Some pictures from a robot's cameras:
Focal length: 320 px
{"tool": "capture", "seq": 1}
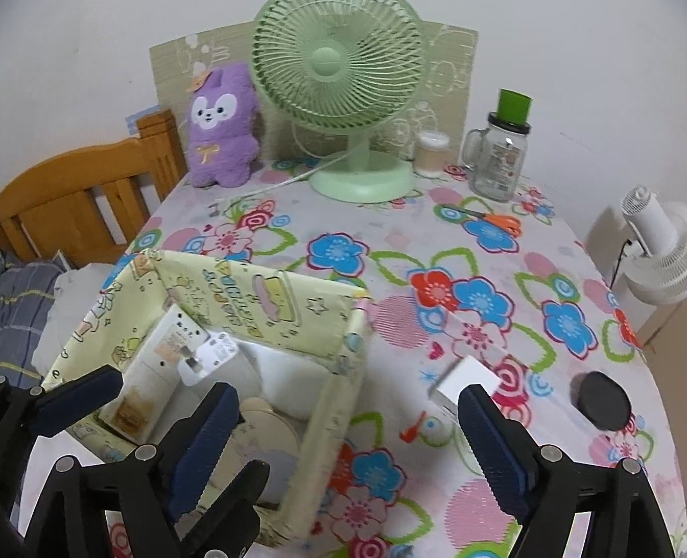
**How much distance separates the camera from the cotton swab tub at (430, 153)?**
19.3 inches

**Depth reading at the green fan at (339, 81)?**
11.8 inches

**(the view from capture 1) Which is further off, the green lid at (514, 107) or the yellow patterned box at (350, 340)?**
the green lid

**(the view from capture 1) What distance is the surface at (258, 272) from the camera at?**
8.1 inches

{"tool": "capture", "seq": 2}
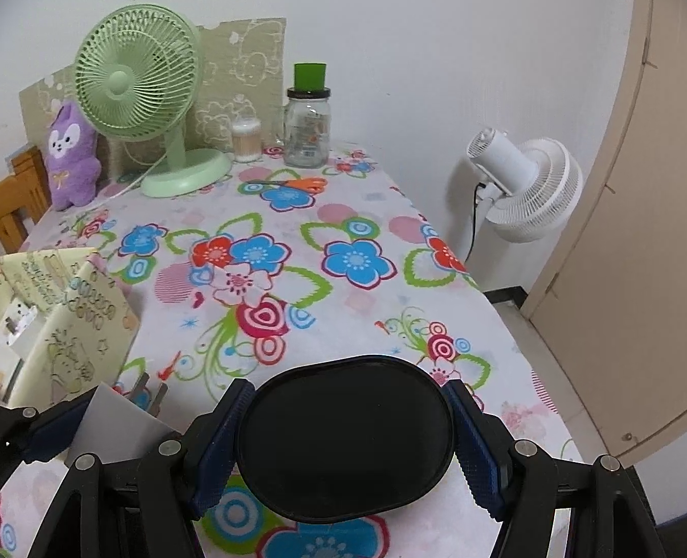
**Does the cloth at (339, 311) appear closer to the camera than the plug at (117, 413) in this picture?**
nope

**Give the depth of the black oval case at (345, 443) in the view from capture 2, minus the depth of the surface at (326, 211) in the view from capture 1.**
-13.7 inches

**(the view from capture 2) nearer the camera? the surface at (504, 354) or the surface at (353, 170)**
the surface at (504, 354)

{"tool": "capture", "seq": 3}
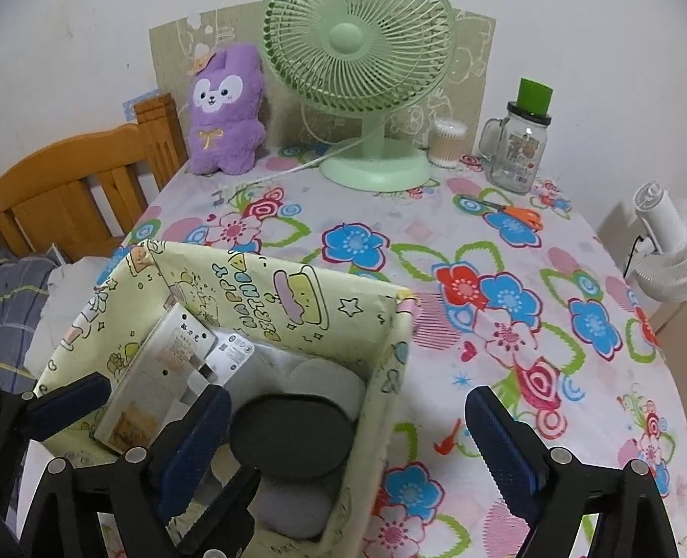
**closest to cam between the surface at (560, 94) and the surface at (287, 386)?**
the surface at (287, 386)

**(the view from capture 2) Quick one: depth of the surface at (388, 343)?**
10.5 inches

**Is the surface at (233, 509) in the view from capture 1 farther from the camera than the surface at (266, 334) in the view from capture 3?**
nope

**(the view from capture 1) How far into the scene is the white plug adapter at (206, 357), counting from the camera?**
7.8 inches

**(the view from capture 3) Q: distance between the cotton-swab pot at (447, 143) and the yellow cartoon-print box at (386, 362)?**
17.0 inches

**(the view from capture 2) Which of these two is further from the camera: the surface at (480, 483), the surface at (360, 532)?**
the surface at (360, 532)

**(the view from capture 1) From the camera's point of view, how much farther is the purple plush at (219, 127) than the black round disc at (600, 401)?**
9.3 inches

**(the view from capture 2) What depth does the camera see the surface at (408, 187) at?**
30.6 inches

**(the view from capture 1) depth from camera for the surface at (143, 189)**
23.8 inches

